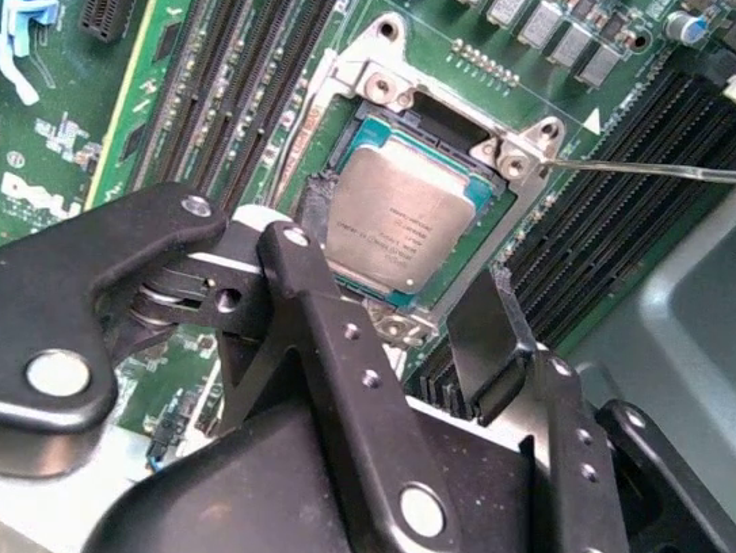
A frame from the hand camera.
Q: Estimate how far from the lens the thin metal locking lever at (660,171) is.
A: 121 mm
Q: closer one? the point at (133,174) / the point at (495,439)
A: the point at (495,439)
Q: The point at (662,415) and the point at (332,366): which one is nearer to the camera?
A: the point at (332,366)
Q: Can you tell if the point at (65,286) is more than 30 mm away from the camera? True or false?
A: true
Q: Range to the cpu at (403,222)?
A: 167 mm
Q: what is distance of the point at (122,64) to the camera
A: 149 mm
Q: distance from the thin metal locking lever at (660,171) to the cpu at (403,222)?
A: 72 mm
